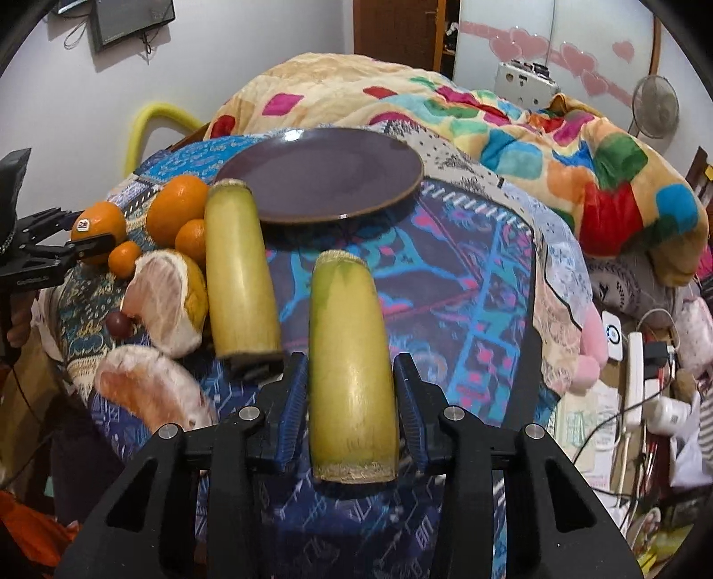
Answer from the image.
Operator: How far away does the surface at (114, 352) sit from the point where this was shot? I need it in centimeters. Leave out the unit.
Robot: 12
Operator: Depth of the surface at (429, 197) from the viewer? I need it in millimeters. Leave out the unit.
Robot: 224
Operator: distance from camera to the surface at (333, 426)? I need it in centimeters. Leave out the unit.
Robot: 9
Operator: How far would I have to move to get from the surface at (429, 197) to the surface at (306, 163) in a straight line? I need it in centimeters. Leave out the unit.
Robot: 13
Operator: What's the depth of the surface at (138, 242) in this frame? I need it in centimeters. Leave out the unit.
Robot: 21
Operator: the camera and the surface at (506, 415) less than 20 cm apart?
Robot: yes
